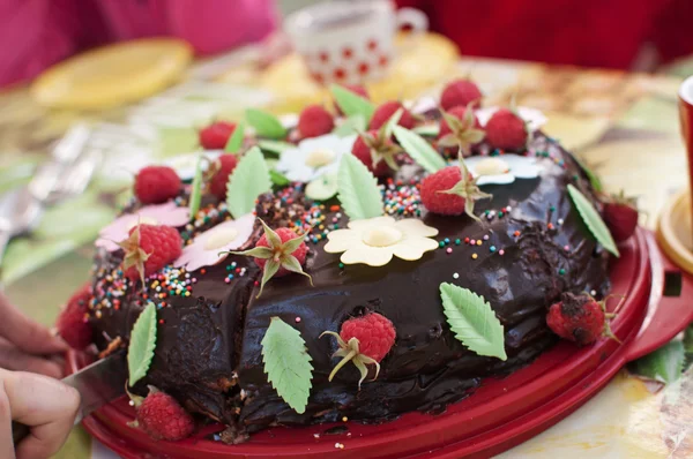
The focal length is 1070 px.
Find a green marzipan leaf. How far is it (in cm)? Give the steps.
Position in the image: (288, 363)
Opposite edges: (274, 317), (302, 413)
Size in the image = sqrt((302 - 274)^2 + (413 - 317)^2) = 100 px
Physical size: about 4.3 cm
Distance = focal length * physical size / size in the image = 1070 * 4.3 / 100 = 46.0 cm
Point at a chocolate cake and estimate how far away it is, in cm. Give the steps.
Position in the image: (338, 291)
Opposite edges: (98, 346), (597, 245)
Size in the image = sqrt((597 - 98)^2 + (346 - 245)^2) = 509 px
Physical size: about 22.8 cm
Distance = focal length * physical size / size in the image = 1070 * 22.8 / 509 = 47.9 cm
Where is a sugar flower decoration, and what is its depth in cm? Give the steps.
Position in the image: (381, 240)
Opposite edges: (325, 246), (437, 233)
Size in the image = sqrt((437 - 325)^2 + (246 - 233)^2) = 113 px
Physical size: about 5.1 cm
Distance = focal length * physical size / size in the image = 1070 * 5.1 / 113 = 48.3 cm
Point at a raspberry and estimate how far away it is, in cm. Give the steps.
Position in the image: (364, 343)
Opposite edges: (329, 380), (387, 318)
Size in the image = sqrt((387 - 329)^2 + (380 - 318)^2) = 85 px
Physical size: about 3.5 cm
Distance = focal length * physical size / size in the image = 1070 * 3.5 / 85 = 44.1 cm
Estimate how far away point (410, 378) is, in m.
0.47
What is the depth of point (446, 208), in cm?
49.2
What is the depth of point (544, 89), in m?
0.83
